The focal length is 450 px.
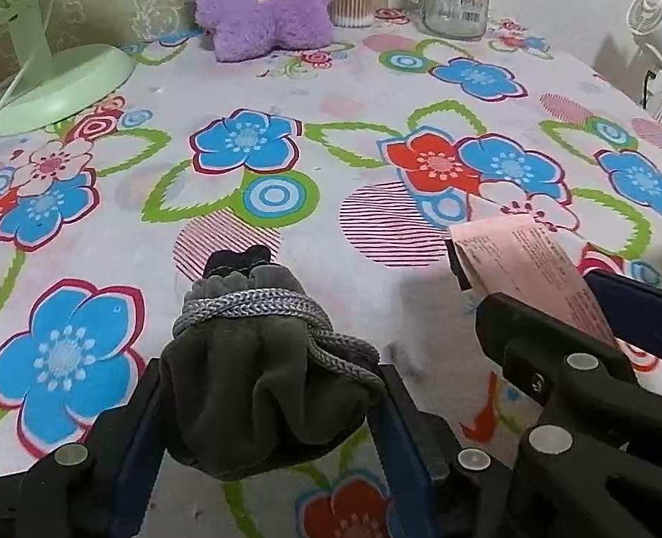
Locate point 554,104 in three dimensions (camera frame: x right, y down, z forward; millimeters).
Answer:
(197, -138, 334)

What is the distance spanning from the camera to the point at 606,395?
0.211 feet

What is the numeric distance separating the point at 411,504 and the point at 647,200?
28.3 cm

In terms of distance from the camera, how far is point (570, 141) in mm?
293

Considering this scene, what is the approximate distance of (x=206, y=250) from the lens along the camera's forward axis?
217 millimetres

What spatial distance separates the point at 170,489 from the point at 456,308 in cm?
13.8

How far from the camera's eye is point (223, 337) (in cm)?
10.6

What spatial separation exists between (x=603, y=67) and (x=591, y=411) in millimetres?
891

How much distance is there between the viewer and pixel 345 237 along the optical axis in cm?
22.4

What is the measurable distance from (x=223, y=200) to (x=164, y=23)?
0.36m

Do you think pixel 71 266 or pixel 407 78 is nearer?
pixel 71 266

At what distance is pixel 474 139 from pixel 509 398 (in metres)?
0.18

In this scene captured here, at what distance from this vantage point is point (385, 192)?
0.813ft

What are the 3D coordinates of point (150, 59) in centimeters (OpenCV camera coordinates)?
(-18.4, -22.1, 40.6)

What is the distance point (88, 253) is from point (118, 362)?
3.02 inches

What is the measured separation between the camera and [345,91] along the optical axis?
33.6cm

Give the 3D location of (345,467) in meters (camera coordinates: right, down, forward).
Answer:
(0.007, 0.070, 0.147)

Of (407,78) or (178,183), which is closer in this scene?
(178,183)

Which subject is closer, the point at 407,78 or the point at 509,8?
the point at 407,78

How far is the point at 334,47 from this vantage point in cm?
40.4

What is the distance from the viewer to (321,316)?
0.391ft

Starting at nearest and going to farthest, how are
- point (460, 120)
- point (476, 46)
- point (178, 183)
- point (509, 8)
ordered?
point (178, 183) < point (460, 120) < point (476, 46) < point (509, 8)

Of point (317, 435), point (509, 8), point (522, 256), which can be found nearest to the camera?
point (317, 435)
